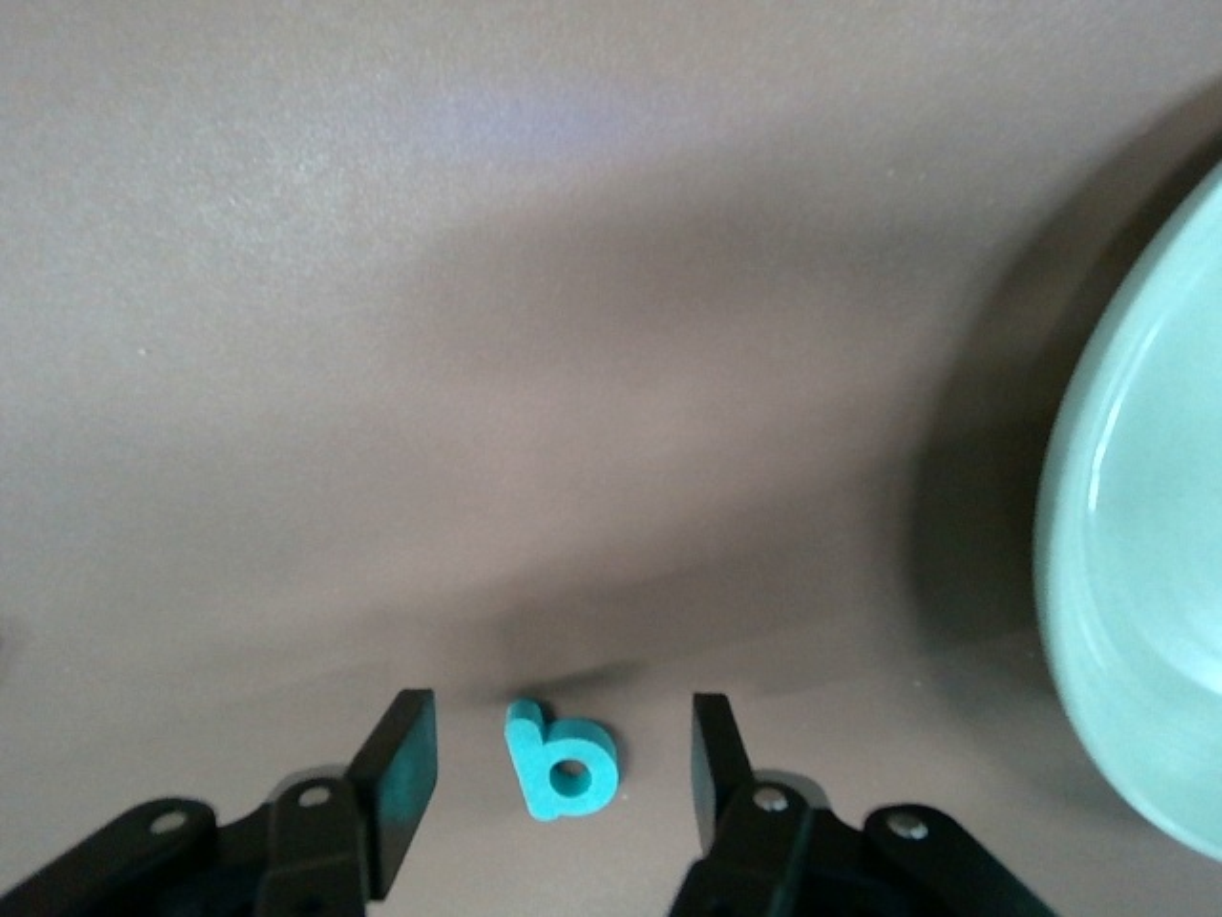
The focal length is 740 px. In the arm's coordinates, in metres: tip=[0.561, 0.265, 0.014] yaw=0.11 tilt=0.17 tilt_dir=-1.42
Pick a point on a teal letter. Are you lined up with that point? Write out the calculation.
Teal letter: at (566, 765)
Where the gripper would land: (570, 681)
Error right in the image ≈ -0.002 m
Error up in the image ≈ -0.023 m
Image right, in the arm's axes = (cos(yaw), sin(yaw)) = (cos(0.11), sin(0.11)) = (0.994, 0.110)
Image up, in the arm's axes = (-sin(yaw), cos(yaw)) = (-0.110, 0.994)
Move = error right × image right + error up × image up = -0.002 × (0.994, 0.110) + (-0.023) × (-0.110, 0.994) = (0.001, -0.023) m
Goal = tip + move = (0.561, 0.265) + (0.001, -0.023) = (0.562, 0.242) m
Length of the move = √(0.001² + (-0.023)²) = 0.023 m
Lined up (within 0.02 m)? 0.023 ≥ 0.02, so no
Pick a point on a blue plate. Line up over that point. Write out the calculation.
Blue plate: at (1131, 491)
Where the gripper would land: (570, 681)
Error right in the image ≈ 0.125 m
Error up in the image ≈ 0.050 m
Image right, in the arm's axes = (cos(yaw), sin(yaw)) = (cos(0.11), sin(0.11)) = (0.994, 0.110)
Image up, in the arm's axes = (-sin(yaw), cos(yaw)) = (-0.110, 0.994)
Move = error right × image right + error up × image up = 0.125 × (0.994, 0.110) + 0.050 × (-0.110, 0.994) = (0.119, 0.063) m
Goal = tip + move = (0.561, 0.265) + (0.119, 0.063) = (0.680, 0.328) m
Length of the move = √(0.119² + 0.063²) = 0.135 m
Lined up already (within 0.02 m)? 0.135 ≥ 0.02, so no
